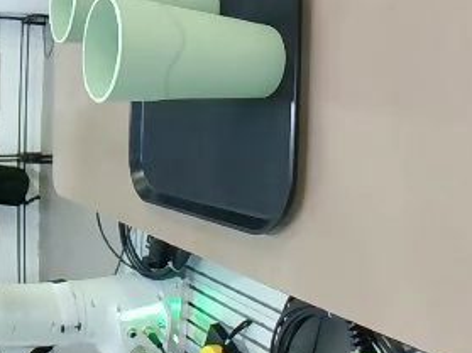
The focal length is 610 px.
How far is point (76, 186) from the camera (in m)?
1.040
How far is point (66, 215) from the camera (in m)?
3.929
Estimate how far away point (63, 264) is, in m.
4.062
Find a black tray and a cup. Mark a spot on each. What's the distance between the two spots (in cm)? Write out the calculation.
Black tray: pixel (214, 159), depth ≈ 63.3 cm
Cup: pixel (149, 51), depth ≈ 44.8 cm
Difference across the image ≈ 9.4 cm
Depth difference = 63.3 - 44.8 = 18.5 cm
Straight-line distance = √(difference across the image² + depth difference²) = √(9.4² + 18.5²) = 20.8 cm
